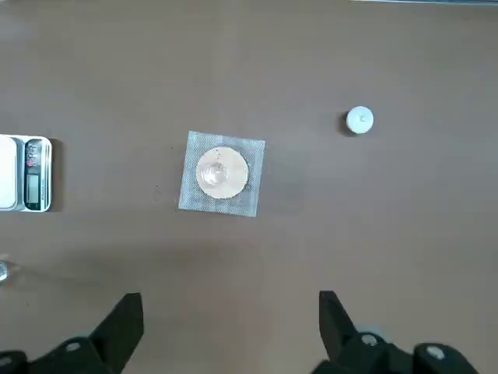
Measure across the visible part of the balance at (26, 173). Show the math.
Physical size ≈ 14.5 cm
Opposite edges: (26, 136), (26, 211)
Size in pixels = 211 - 136 = 75 px
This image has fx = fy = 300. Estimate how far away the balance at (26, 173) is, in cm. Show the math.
Distance from the camera = focal length * physical size / size in pixels = 300 * 14.5 / 75 = 58.0 cm
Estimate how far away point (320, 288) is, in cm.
62.0
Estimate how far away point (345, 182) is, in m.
0.61
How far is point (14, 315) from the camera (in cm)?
61.9
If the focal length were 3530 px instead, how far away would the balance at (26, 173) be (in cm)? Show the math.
Distance from the camera = focal length * physical size / size in pixels = 3530 * 14.5 / 75 = 682.5 cm
